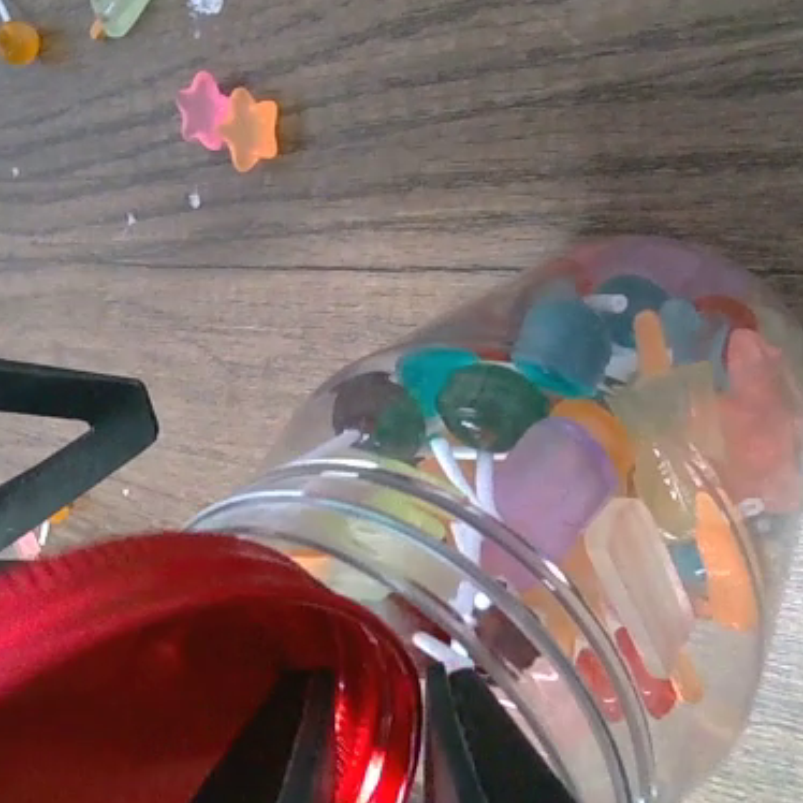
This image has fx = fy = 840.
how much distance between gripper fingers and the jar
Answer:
About 4.3cm
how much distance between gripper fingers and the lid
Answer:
About 2.9cm
